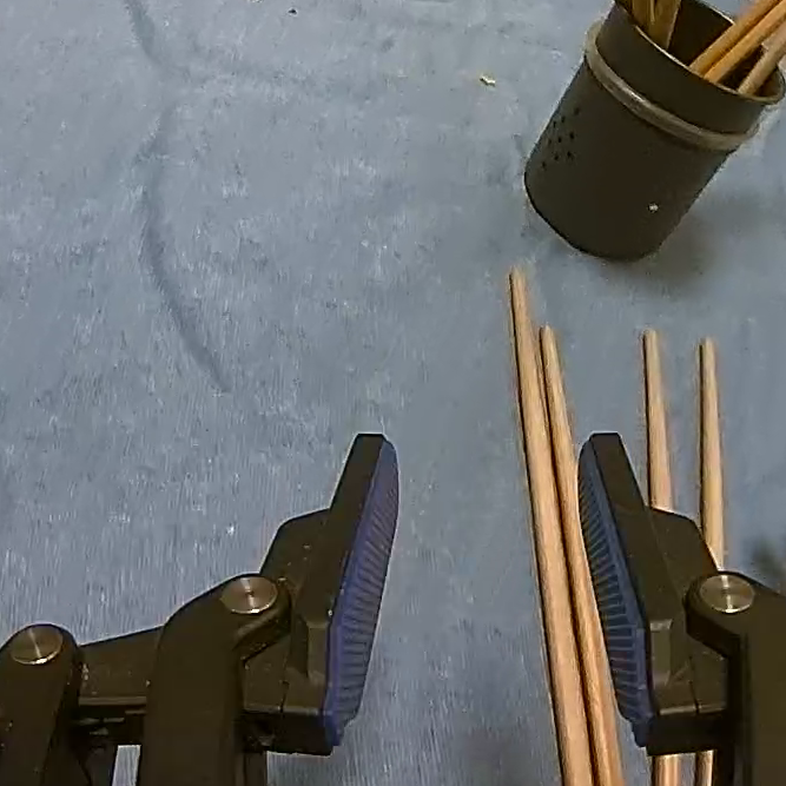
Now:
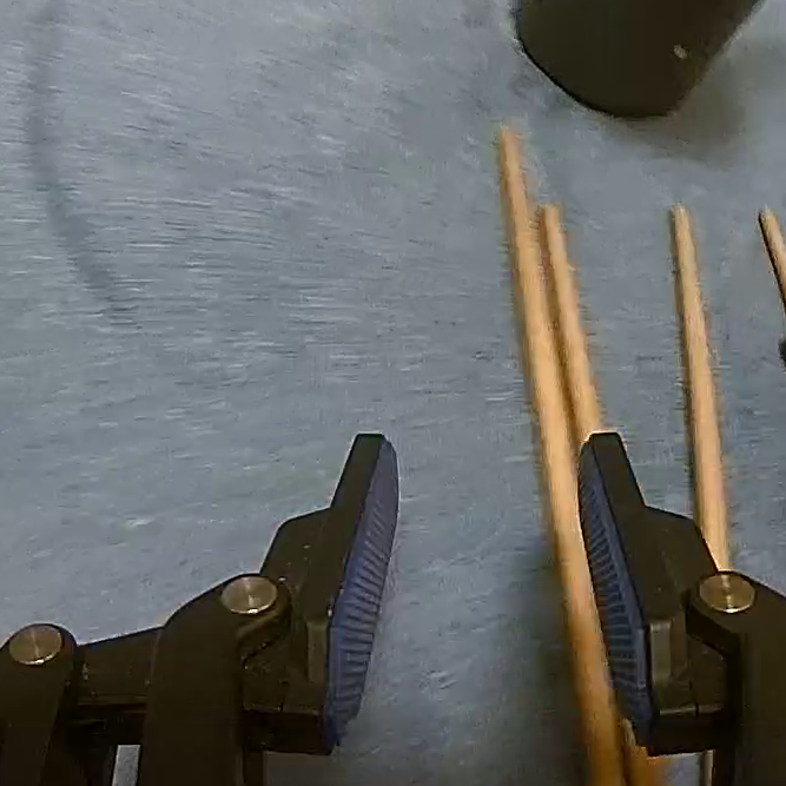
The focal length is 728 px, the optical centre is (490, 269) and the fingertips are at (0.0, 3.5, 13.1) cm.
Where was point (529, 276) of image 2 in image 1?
[529, 377]
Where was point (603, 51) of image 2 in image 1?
[594, 206]
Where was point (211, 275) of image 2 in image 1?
[291, 361]
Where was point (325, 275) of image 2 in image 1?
[375, 368]
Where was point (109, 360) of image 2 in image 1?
[215, 415]
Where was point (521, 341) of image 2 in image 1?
[522, 426]
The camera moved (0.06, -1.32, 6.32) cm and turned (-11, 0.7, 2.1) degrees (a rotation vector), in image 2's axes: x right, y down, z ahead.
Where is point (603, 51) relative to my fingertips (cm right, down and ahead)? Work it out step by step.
Match in image 1: (594, 206)
Lens distortion: too large to triangulate
Estimated depth ≈ 23.2 cm
Right of the camera ≈ 3.8 cm
Down from the camera ≈ -7.2 cm
Offset = (right, down, depth) - fingertips = (3.8, -7.2, 23.2) - (0.0, 3.5, 13.1) = (3.8, -10.7, 10.1) cm
Is that point where the fingertips would close? no
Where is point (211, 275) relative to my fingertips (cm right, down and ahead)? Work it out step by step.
Match in image 1: (291, 361)
Lens distortion: too large to triangulate
Estimated depth ≈ 17.0 cm
Right of the camera ≈ -6.9 cm
Down from the camera ≈ 0.2 cm
Offset = (right, down, depth) - fingertips = (-6.9, 0.2, 17.0) - (0.0, 3.5, 13.1) = (-6.9, -3.3, 3.9) cm
Is that point where the fingertips would close? no
